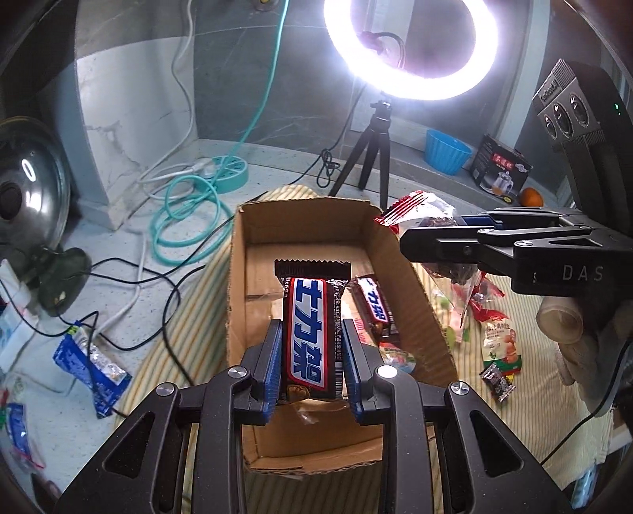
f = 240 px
Operator: Depth to the point at (388, 103), please. Tell me briefly.
Robot: Roughly 303 mm.
Operator: Give the 3D distance separating the point at (440, 80) and the point at (268, 113). Tell me briefly.
Robot: Around 341 mm, point to point.
Operator: between the point at (440, 80) and the point at (253, 132) which is further from camera
Tell me briefly.
Robot: The more distant is the point at (253, 132).
Operator: What's nearer the camera in this picture, the point at (273, 460) or the point at (421, 181)? Tell me briefly.
Robot: The point at (273, 460) is closest.
Operator: Depth to the point at (165, 87), please. Tell me briefly.
Robot: Maybe 322 mm.
Operator: How far off is the point at (268, 113) from whoever took this picture? Tell me briefly.
Robot: Around 436 mm.
